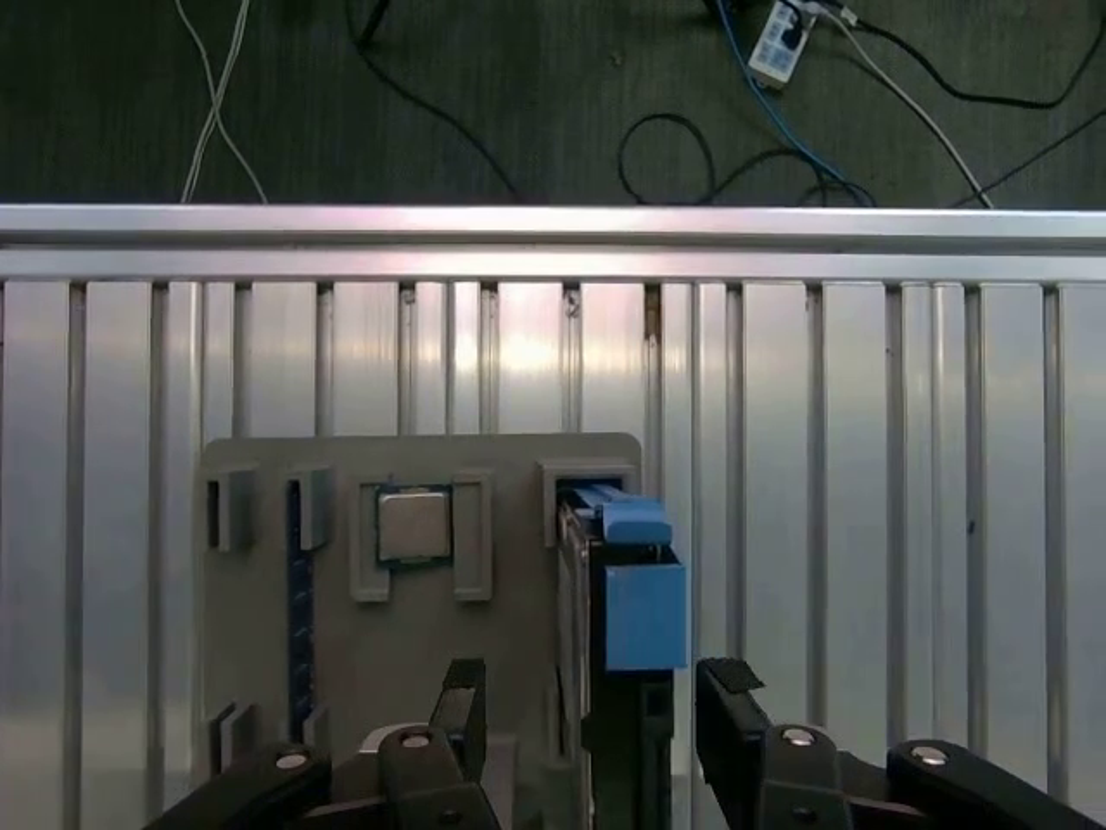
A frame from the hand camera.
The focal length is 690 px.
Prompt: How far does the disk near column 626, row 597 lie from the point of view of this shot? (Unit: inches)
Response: 6.8 inches

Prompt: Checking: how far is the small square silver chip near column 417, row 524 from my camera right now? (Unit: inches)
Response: 12.3 inches

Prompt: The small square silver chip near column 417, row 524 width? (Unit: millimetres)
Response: 33 millimetres

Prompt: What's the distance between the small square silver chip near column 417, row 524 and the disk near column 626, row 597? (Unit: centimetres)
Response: 16.1 centimetres

